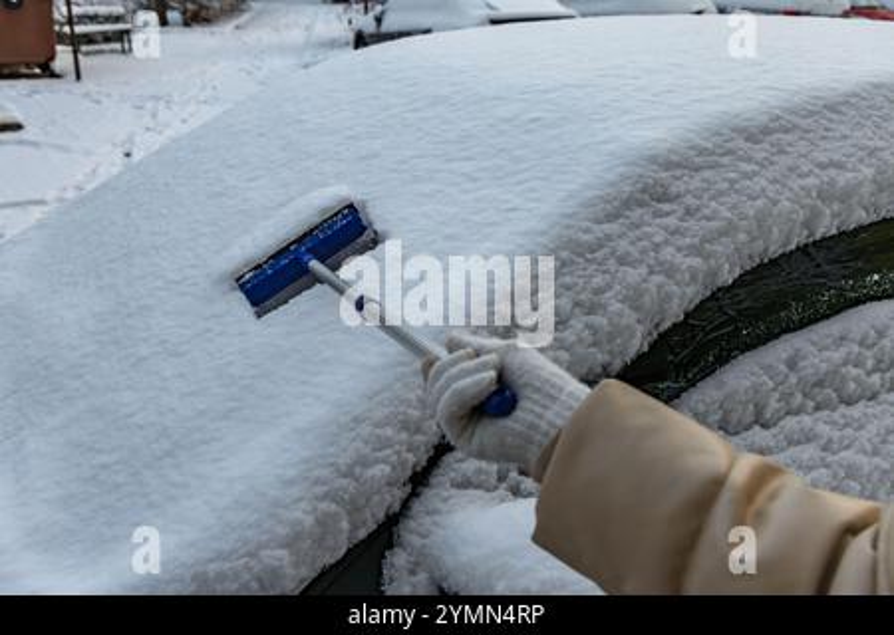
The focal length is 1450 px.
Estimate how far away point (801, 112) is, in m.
2.28
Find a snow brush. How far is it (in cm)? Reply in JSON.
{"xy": [320, 268], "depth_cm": 211.6}
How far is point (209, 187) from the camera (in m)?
2.48
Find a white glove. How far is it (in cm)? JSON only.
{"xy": [481, 381], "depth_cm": 175.1}
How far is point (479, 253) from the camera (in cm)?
202.8
